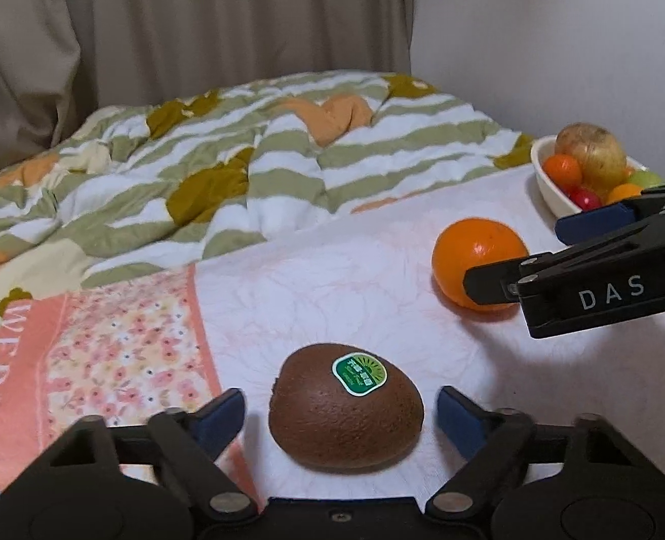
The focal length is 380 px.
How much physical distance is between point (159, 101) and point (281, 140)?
75.5 centimetres

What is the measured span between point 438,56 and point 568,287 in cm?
126.3

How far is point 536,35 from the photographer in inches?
29.03

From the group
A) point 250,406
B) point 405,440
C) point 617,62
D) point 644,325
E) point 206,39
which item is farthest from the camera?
point 206,39

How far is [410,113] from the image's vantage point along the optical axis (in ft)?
2.750

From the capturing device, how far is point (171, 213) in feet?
1.877

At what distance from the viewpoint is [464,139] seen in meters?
0.753

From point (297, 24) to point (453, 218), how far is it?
1.210m

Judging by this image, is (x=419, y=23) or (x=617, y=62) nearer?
(x=617, y=62)

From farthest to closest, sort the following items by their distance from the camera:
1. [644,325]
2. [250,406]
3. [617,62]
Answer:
[617,62]
[644,325]
[250,406]

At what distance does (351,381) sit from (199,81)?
4.244 feet

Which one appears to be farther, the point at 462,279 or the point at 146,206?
the point at 146,206

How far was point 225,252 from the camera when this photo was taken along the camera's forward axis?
0.456m

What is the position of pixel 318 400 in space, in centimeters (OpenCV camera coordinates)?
(-0.5, 4.7, 13.2)

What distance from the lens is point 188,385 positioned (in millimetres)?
177

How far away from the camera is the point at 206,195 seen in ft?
1.942

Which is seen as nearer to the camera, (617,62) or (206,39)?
(617,62)

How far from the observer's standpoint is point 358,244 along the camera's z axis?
250 mm

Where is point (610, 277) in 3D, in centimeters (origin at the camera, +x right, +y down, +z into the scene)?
(8.4, 0.0, 9.2)

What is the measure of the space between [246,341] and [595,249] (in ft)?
0.555

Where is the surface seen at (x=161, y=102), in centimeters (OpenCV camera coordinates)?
(-58.0, -58.4, 111.3)

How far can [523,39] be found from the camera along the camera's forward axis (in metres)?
0.780

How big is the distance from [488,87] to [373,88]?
36.1cm
